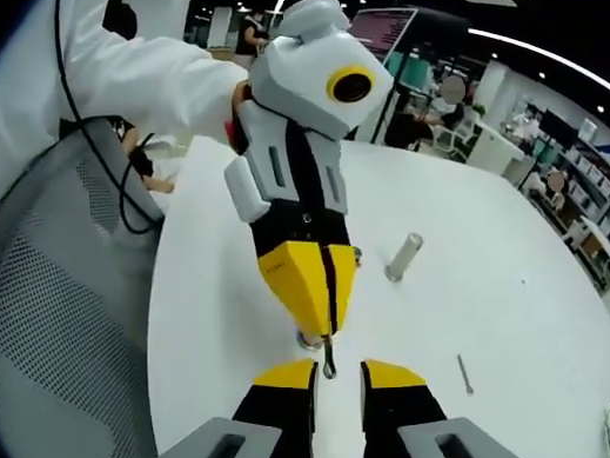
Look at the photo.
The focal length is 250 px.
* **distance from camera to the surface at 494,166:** 2598 millimeters
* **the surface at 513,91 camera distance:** 3322 millimeters
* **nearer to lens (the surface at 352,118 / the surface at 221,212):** the surface at 352,118
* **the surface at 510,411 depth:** 160 millimeters
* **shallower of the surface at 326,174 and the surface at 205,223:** the surface at 326,174
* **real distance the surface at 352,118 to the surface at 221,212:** 233 millimeters
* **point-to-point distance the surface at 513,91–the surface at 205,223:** 6116 millimeters
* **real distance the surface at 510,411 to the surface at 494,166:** 3493 millimeters
